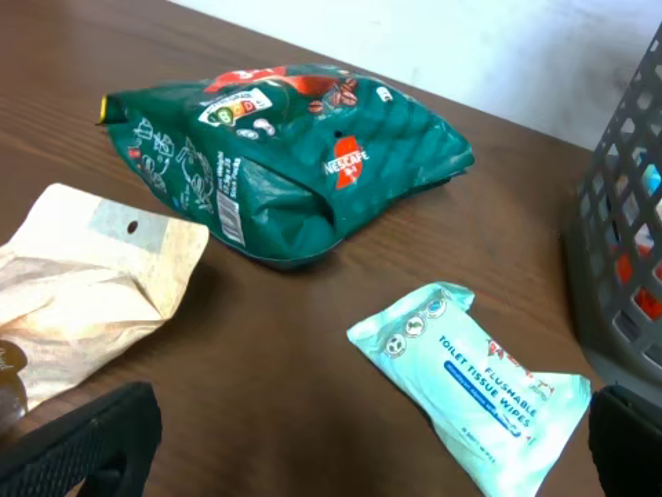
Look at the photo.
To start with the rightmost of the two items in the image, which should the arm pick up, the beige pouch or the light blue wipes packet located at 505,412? the light blue wipes packet
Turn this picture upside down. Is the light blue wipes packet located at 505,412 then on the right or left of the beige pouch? left
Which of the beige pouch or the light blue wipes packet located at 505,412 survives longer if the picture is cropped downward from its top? the light blue wipes packet
